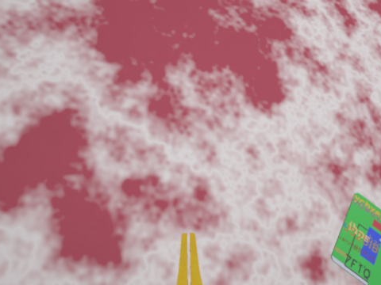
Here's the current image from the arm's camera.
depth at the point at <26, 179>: 19.2 centimeters
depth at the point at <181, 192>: 21.6 centimeters
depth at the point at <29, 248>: 18.0 centimeters
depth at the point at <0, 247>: 17.7 centimeters
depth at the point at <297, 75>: 28.0 centimeters
